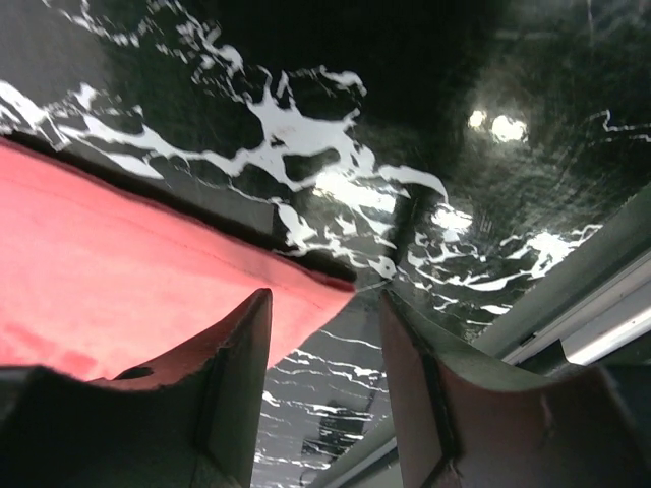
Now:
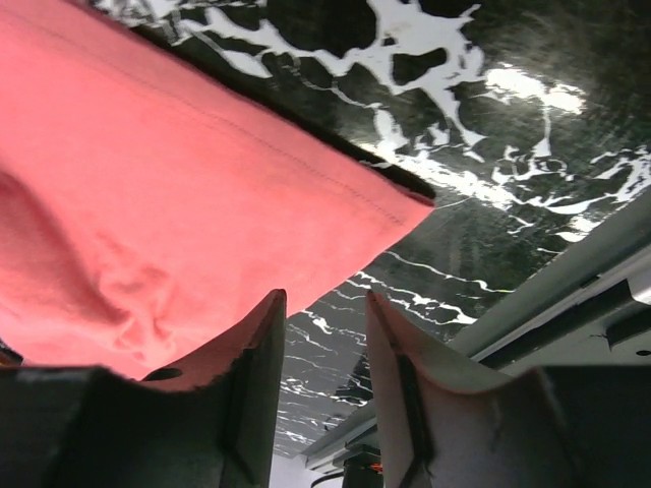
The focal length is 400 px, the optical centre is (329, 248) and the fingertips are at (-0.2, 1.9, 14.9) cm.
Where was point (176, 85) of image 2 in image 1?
[63, 188]
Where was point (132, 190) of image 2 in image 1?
[39, 285]
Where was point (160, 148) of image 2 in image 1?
[60, 246]
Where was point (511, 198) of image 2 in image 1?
[430, 279]
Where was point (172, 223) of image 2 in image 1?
[89, 313]
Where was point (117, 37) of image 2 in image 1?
out of view
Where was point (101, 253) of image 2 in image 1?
[14, 347]
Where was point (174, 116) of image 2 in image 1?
[68, 216]
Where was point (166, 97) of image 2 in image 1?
[55, 198]
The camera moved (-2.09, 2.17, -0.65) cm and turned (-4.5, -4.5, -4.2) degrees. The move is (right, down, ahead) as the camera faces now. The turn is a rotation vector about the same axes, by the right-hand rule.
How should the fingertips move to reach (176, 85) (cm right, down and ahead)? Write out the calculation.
In image 1: (63, 188)
Lens distortion: small
With the camera's turn undone = (63, 188) rotated by (4.5, 4.5, 4.2) degrees = (108, 141)
Parallax in x = 108 - 176 = -68 px
Pixels from centre = 108 - 329 = -221 px
Depth = (focal length · move right - pixels from centre · move ahead) / parallax = (400 · (-2.09) - (-221) · (-0.65)) / (-68) = (-836 - 143.65) / (-68) = -979.65 / (-68) = 14.4 cm
Right of the camera = (x - centre x) · depth / focal length = (176 - 329) · 14.4 / 400 = -5.5 cm
Down from the camera = (y - centre y) · depth / focal length = (85 - 248) · 14.4 / 400 = -5.9 cm
Offset = (right, down, depth) - fingertips = (-5.5, -5.9, 14.4) - (-0.2, 1.9, 14.9) = (-5.3, -7.8, -0.5) cm
Would closing now pinch that exact spot? no
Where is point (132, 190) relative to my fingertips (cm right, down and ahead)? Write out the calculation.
In image 1: (39, 285)
Lens distortion: small
With the camera's turn undone = (39, 285) rotated by (4.5, 4.5, 4.2) degrees = (84, 233)
Parallax in x = 84 - 132 = -48 px
Pixels from centre = 84 - 329 = -245 px
Depth = (focal length · move right - pixels from centre · move ahead) / parallax = (400 · (-2.09) - (-245) · (-0.65)) / (-48) = (-836 - 159.25) / (-48) = -995.25 / (-48) = 20.7 cm
Right of the camera = (x - centre x) · depth / focal length = (132 - 329) · 20.7 / 400 = -10.2 cm
Down from the camera = (y - centre y) · depth / focal length = (190 - 248) · 20.7 / 400 = -3.0 cm
Offset = (right, down, depth) - fingertips = (-10.2, -3.0, 20.7) - (-0.2, 1.9, 14.9) = (-10.0, -4.9, 5.8) cm
Would closing now pinch that exact spot? no
